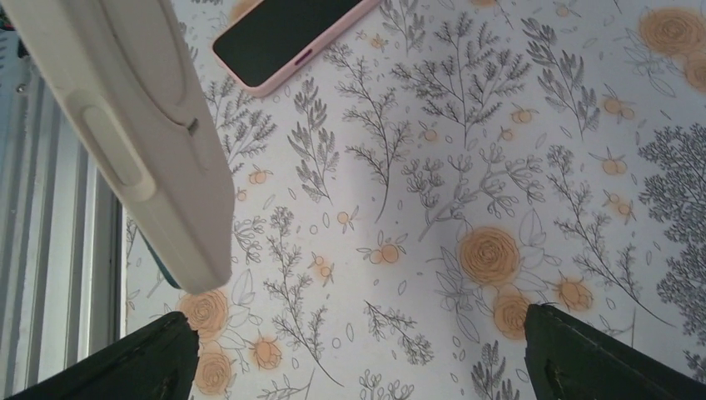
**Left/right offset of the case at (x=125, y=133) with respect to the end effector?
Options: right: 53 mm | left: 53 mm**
left: 53 mm

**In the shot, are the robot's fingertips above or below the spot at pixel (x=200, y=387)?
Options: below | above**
above

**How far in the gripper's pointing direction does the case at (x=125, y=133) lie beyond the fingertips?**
5 mm

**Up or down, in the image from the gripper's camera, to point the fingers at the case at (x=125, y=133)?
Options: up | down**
up

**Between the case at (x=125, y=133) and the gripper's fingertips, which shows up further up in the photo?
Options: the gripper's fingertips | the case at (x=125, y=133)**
the case at (x=125, y=133)

